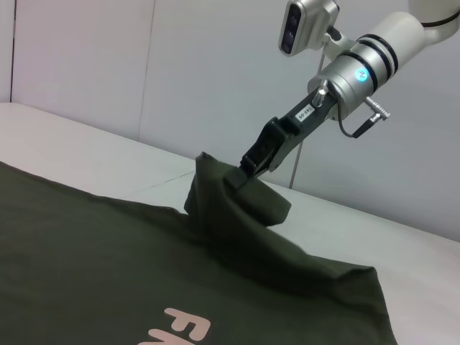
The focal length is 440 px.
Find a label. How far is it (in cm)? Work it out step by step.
Position in the image: (309, 109)
Opposite edges: (297, 119), (312, 106)
Span in the image = √((312 - 297)² + (119 - 106)²) = 20 px
Physical span ≈ 2.2 cm
Depth = focal length × physical span / span in the image = 440 × 2.2 / 20 = 48.4 cm
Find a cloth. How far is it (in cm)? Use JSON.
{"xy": [98, 269], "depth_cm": 45.9}
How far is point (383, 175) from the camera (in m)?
0.808
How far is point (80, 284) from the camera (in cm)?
42.8
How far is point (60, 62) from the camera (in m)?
1.040
